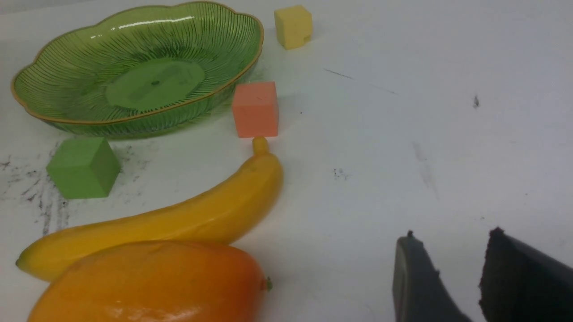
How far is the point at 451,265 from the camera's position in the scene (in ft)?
0.839

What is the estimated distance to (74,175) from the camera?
0.306 metres

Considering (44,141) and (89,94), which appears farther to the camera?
(89,94)

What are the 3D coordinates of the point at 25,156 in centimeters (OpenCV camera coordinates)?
(-24.5, -1.1, 37.1)

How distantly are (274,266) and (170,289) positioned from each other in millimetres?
86

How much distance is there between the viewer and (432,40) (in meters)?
0.477

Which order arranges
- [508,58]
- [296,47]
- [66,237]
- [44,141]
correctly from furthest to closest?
[296,47] → [508,58] → [44,141] → [66,237]

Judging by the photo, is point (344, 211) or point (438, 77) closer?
point (344, 211)

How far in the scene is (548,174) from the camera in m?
0.307

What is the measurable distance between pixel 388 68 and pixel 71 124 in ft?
1.014

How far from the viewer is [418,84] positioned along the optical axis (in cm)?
40.9

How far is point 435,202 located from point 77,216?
267 mm

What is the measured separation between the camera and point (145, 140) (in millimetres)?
372

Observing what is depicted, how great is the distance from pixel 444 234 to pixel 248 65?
9.09 inches

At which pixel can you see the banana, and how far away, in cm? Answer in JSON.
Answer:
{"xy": [178, 218], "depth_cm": 25.5}

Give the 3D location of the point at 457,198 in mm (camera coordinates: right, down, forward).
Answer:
(118, 22, 296)

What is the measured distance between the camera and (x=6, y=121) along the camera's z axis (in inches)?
16.41

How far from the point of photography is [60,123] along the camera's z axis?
337 mm
